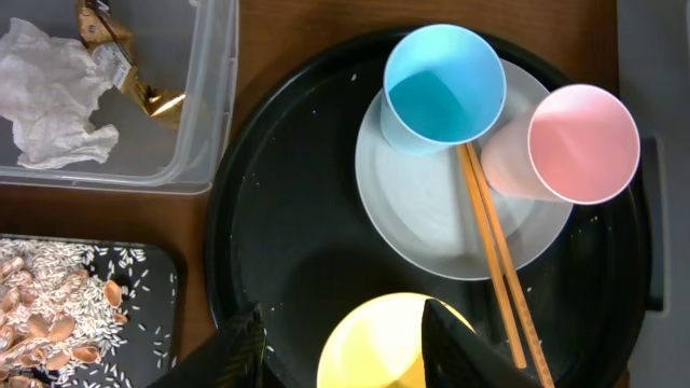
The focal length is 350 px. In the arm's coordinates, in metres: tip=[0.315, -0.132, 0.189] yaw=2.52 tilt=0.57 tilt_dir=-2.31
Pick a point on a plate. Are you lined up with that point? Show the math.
Plate: pixel (413, 188)
Going straight down, the gripper lands at: (325, 260)
Gap right in the picture ~ 0.073 m
Gap up in the picture ~ 0.061 m
Picture right, in the arm's axes = (cos(yaw), sin(yaw)) = (cos(2.52), sin(2.52)) = (-0.813, 0.582)
Picture up, in the arm's axes = (-sin(yaw), cos(yaw)) = (-0.582, -0.813)
Move = gap right * picture right + gap up * picture up = 0.073 * (-0.813, 0.582) + 0.061 * (-0.582, -0.813) = (-0.095, -0.007) m
Goal = tip + move = (0.315, -0.132) + (-0.095, -0.007) = (0.220, -0.139) m
Length of the move = sqrt((-0.095)**2 + (-0.007)**2) = 0.095 m
Lined up (within 0.02 m)? 0.095 >= 0.02, so no
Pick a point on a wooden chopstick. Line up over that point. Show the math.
Wooden chopstick: pixel (513, 281)
Going straight down, the gripper lands at: (325, 260)
Gap right in the picture ~ 0.144 m
Gap up in the picture ~ -0.014 m
Picture right, in the arm's axes = (cos(yaw), sin(yaw)) = (cos(2.52), sin(2.52)) = (-0.813, 0.582)
Picture up, in the arm's axes = (-sin(yaw), cos(yaw)) = (-0.582, -0.813)
Move = gap right * picture right + gap up * picture up = 0.144 * (-0.813, 0.582) + (-0.014) * (-0.582, -0.813) = (-0.109, 0.095) m
Goal = tip + move = (0.315, -0.132) + (-0.109, 0.095) = (0.206, -0.037) m
Length of the move = sqrt((-0.109)**2 + 0.095**2) = 0.145 m
Already lined up (within 0.02 m)? 0.145 >= 0.02, so no
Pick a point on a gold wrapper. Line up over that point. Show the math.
Gold wrapper: pixel (106, 36)
Going straight down, the gripper lands at: (325, 260)
Gap right in the picture ~ -0.163 m
Gap up in the picture ~ 0.161 m
Picture right, in the arm's axes = (cos(yaw), sin(yaw)) = (cos(2.52), sin(2.52)) = (-0.813, 0.582)
Picture up, in the arm's axes = (-sin(yaw), cos(yaw)) = (-0.582, -0.813)
Move = gap right * picture right + gap up * picture up = -0.163 * (-0.813, 0.582) + 0.161 * (-0.582, -0.813) = (0.039, -0.226) m
Goal = tip + move = (0.315, -0.132) + (0.039, -0.226) = (0.354, -0.358) m
Length of the move = sqrt(0.039**2 + (-0.226)**2) = 0.229 m
Already lined up (within 0.02 m)? 0.229 >= 0.02, so no
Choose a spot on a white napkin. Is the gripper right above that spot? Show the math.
White napkin: pixel (54, 81)
Going straight down, the gripper lands at: (325, 260)
Gap right in the picture ~ -0.201 m
Gap up in the picture ~ 0.129 m
Picture right, in the arm's axes = (cos(yaw), sin(yaw)) = (cos(2.52), sin(2.52)) = (-0.813, 0.582)
Picture up, in the arm's axes = (-sin(yaw), cos(yaw)) = (-0.582, -0.813)
Move = gap right * picture right + gap up * picture up = -0.201 * (-0.813, 0.582) + 0.129 * (-0.582, -0.813) = (0.088, -0.222) m
Goal = tip + move = (0.315, -0.132) + (0.088, -0.222) = (0.403, -0.354) m
Length of the move = sqrt(0.088**2 + (-0.222)**2) = 0.239 m
Lined up (within 0.02 m)? 0.239 >= 0.02, so no
